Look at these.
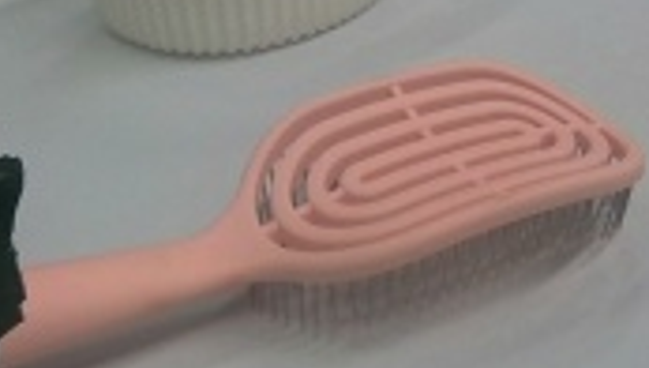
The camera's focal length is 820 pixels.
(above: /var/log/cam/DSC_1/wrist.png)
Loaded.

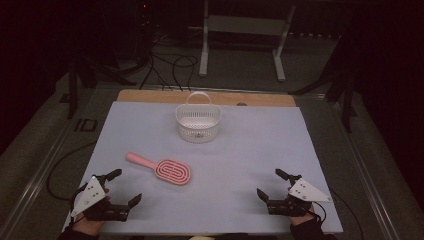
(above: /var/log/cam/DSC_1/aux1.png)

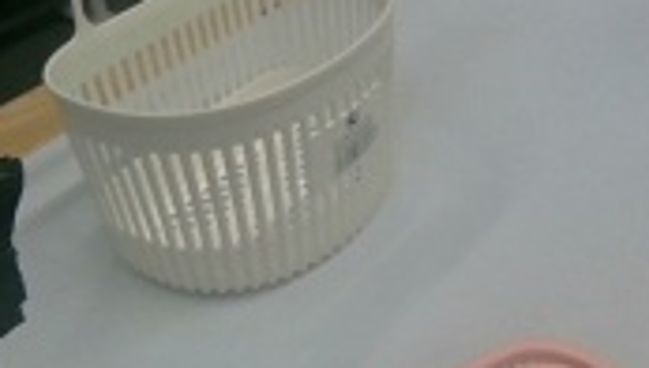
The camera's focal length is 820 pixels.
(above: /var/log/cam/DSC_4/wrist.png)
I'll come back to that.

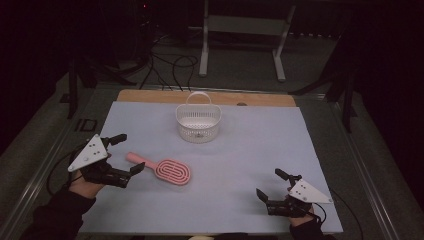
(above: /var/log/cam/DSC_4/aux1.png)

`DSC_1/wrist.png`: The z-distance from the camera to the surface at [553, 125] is 24.1 cm.
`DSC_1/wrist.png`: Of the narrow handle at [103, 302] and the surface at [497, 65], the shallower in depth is the narrow handle at [103, 302].
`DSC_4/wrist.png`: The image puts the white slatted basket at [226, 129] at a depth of 29.9 cm.
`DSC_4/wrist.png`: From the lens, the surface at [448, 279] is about 35.6 cm away.
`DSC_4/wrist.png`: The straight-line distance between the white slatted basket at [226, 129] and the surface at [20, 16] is 205.9 cm.
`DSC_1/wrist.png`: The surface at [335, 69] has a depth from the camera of 33.7 cm.
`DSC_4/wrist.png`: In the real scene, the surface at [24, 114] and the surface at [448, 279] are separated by 31.9 cm, point to point.
